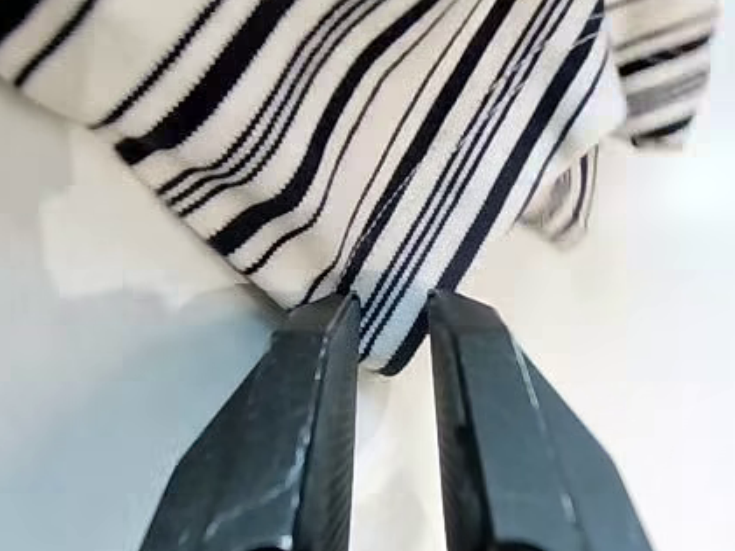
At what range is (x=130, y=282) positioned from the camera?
0.085 metres

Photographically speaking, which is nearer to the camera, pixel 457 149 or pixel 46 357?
pixel 46 357

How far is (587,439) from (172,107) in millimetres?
76

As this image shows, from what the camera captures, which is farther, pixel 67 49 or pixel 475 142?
pixel 475 142

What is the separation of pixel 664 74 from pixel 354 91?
0.315 ft

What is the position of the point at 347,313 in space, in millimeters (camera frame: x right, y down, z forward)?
(-3, 6, 87)

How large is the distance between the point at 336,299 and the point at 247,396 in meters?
0.024

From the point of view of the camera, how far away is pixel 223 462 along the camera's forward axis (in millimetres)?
63

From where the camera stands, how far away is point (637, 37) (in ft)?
0.441

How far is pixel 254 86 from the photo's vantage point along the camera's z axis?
8.7cm

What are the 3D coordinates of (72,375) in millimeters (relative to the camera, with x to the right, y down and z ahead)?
(-42, 14, 80)

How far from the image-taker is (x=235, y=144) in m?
0.089

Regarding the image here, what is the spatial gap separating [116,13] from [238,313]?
48 millimetres

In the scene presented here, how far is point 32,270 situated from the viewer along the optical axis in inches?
3.13

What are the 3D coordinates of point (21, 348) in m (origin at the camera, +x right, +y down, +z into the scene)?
(-0.048, 0.010, 0.078)

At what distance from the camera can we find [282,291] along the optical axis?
9.5cm

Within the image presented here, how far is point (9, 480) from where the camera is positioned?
0.245ft

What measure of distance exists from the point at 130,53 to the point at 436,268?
6.4cm

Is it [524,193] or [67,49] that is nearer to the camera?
[67,49]

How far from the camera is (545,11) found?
11.4 centimetres
